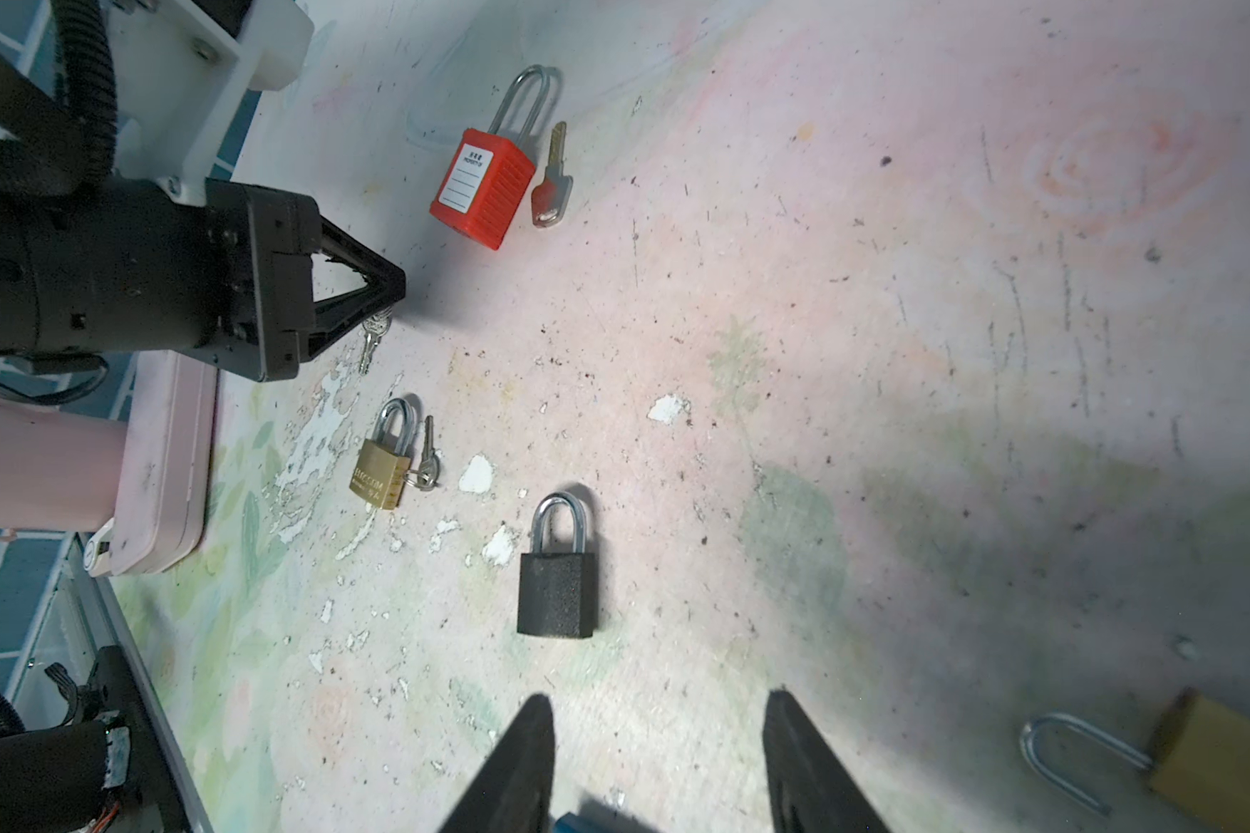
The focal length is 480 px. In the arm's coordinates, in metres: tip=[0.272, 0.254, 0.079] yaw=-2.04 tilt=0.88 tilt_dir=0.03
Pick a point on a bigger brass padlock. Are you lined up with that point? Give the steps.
Bigger brass padlock: at (380, 471)
Going straight down, the gripper lands at: (753, 669)
Error right in the image ~ -0.190 m
Error up in the image ~ 0.078 m
Image right, in the arm's axes = (cos(yaw), sin(yaw)) = (cos(-2.04), sin(-2.04)) = (-0.452, -0.892)
Image up, in the arm's axes = (-sin(yaw), cos(yaw)) = (0.892, -0.452)
Move = error right * image right + error up * image up = -0.190 * (-0.452, -0.892) + 0.078 * (0.892, -0.452) = (0.155, 0.134) m
Target = tip + move = (0.272, 0.254) + (0.155, 0.134) = (0.427, 0.388) m
Length of the move = sqrt(0.155**2 + 0.134**2) = 0.205 m
Lined up (within 0.02 m)? 0.205 >= 0.02, so no
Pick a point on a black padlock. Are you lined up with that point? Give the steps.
Black padlock: at (556, 611)
Going straight down, the gripper lands at: (753, 669)
Error right in the image ~ -0.068 m
Error up in the image ~ 0.015 m
Image right, in the arm's axes = (cos(yaw), sin(yaw)) = (cos(-2.04), sin(-2.04)) = (-0.452, -0.892)
Image up, in the arm's axes = (-sin(yaw), cos(yaw)) = (0.892, -0.452)
Move = error right * image right + error up * image up = -0.068 * (-0.452, -0.892) + 0.015 * (0.892, -0.452) = (0.044, 0.054) m
Target = tip + move = (0.272, 0.254) + (0.044, 0.054) = (0.316, 0.308) m
Length of the move = sqrt(0.044**2 + 0.054**2) = 0.070 m
Lined up (within 0.02 m)? 0.070 >= 0.02, so no
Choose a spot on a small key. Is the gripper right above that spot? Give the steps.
Small key: at (551, 192)
Going straight down, the gripper lands at: (753, 669)
Error right in the image ~ -0.085 m
Error up in the image ~ 0.196 m
Image right, in the arm's axes = (cos(yaw), sin(yaw)) = (cos(-2.04), sin(-2.04)) = (-0.452, -0.892)
Image up, in the arm's axes = (-sin(yaw), cos(yaw)) = (0.892, -0.452)
Move = error right * image right + error up * image up = -0.085 * (-0.452, -0.892) + 0.196 * (0.892, -0.452) = (0.213, -0.013) m
Target = tip + move = (0.272, 0.254) + (0.213, -0.013) = (0.485, 0.241) m
Length of the move = sqrt(0.213**2 + (-0.013)**2) = 0.213 m
Lined up (within 0.02 m)? 0.213 >= 0.02, so no
